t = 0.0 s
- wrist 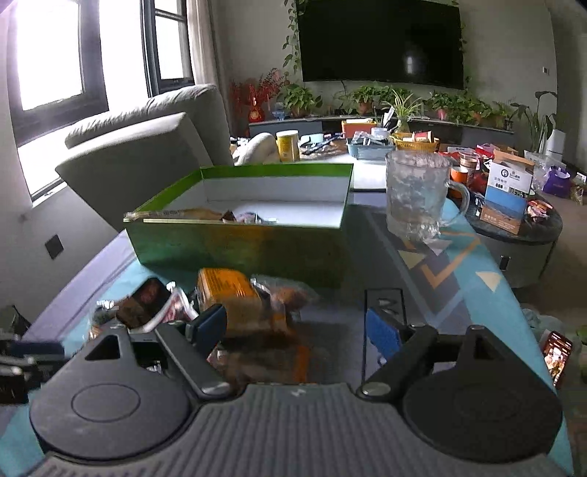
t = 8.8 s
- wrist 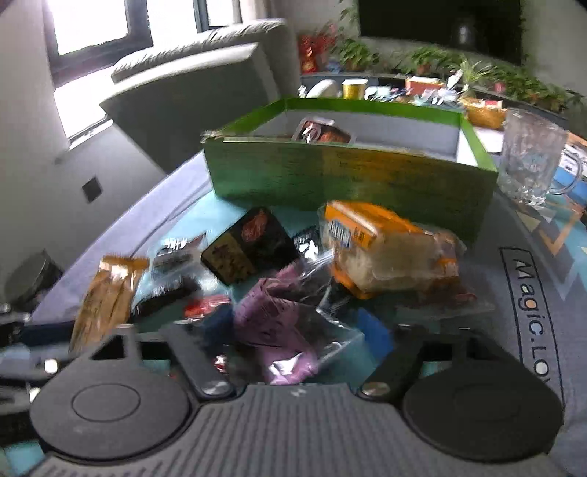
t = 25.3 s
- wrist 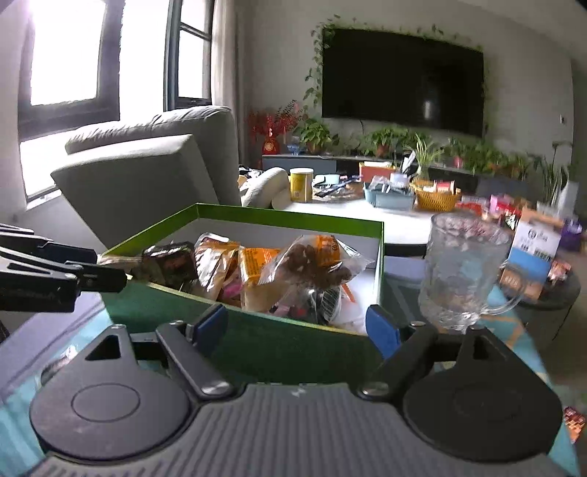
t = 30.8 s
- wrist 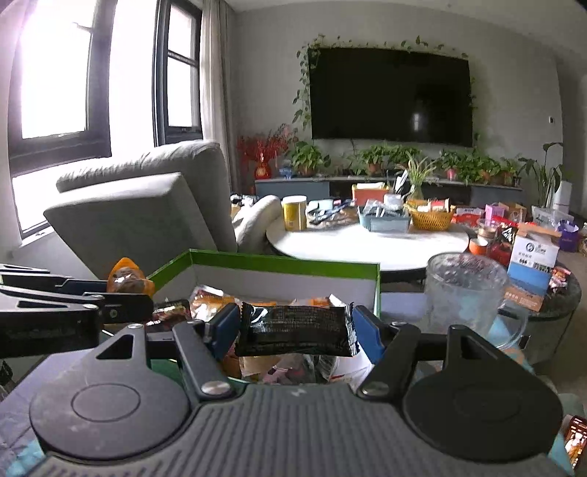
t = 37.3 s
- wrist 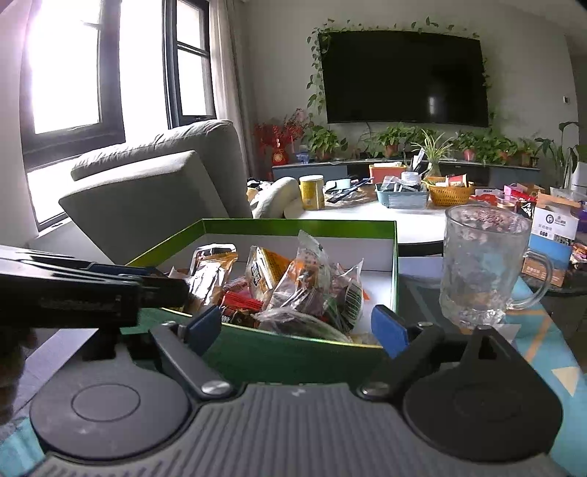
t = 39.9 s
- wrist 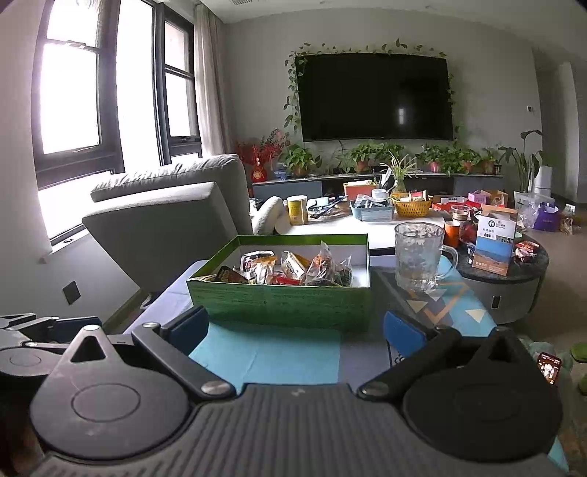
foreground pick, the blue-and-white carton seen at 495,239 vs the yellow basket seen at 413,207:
blue-and-white carton
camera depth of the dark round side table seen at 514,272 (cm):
73.5
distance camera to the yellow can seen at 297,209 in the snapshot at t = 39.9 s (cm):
114.9
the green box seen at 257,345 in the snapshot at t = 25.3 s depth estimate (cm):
17.7
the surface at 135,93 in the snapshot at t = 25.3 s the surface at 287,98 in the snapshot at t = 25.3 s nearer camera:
surface at 135,93 in the snapshot at t = 25.3 s
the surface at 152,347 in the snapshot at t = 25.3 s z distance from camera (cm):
7.6
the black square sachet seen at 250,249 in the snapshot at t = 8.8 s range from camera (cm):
18.2
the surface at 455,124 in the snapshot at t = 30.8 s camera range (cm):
208.6
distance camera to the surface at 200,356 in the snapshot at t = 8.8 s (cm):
7.4
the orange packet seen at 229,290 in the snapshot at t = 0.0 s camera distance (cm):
19.6
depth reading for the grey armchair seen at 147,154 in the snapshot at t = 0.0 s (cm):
59.1
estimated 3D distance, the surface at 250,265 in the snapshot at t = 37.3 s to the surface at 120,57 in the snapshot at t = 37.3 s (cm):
176.8
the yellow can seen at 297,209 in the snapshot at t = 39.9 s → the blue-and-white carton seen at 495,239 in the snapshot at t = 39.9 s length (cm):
78.8
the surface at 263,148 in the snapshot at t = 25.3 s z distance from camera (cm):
243.0
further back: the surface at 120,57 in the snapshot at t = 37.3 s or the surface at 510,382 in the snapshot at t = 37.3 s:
surface at 120,57 in the snapshot at t = 37.3 s
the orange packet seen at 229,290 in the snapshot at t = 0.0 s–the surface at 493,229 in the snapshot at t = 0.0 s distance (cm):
79.4
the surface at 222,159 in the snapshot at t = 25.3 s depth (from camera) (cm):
63.3
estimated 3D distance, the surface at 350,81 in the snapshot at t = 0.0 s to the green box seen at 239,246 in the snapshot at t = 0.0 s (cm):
251.9
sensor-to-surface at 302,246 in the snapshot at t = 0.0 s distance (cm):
25.1
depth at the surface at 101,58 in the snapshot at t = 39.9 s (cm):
101.0
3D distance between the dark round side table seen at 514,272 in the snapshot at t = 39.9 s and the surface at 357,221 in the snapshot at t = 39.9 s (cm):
67.6
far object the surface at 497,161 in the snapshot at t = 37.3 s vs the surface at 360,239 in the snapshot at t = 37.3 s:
surface at 497,161 in the snapshot at t = 37.3 s
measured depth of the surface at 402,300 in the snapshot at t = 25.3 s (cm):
28.9
